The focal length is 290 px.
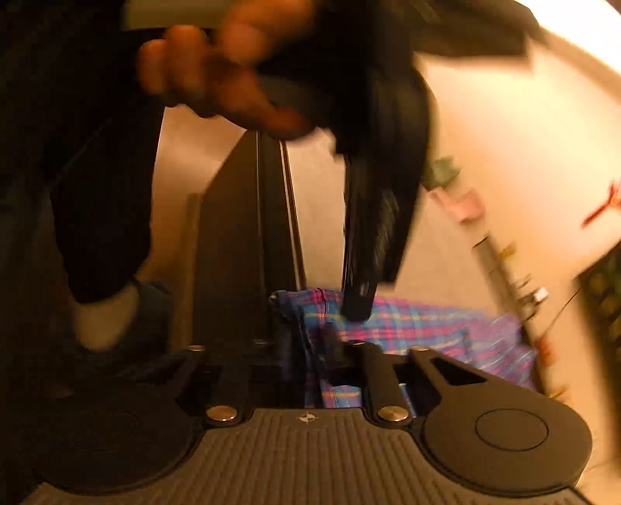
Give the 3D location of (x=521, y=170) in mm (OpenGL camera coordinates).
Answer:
(1696, 748, -1813)

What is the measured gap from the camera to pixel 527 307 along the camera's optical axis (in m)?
1.35

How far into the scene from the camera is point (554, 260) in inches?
57.65

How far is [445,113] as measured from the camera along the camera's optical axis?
2.59 m

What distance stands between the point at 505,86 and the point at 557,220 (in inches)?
60.72

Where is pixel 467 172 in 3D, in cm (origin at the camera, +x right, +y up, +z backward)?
(140.3, 81.4, -224.3)

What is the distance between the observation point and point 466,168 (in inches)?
88.81

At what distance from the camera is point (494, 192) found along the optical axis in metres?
1.99

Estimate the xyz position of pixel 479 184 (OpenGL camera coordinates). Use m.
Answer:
(1.435, 0.670, -2.117)

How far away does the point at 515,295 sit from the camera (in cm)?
142.0

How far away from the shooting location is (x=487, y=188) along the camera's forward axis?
6.722ft

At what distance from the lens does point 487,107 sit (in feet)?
7.09

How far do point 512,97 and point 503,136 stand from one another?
49.7 cm

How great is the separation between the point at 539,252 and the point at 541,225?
21.2cm

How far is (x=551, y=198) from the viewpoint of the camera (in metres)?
1.56
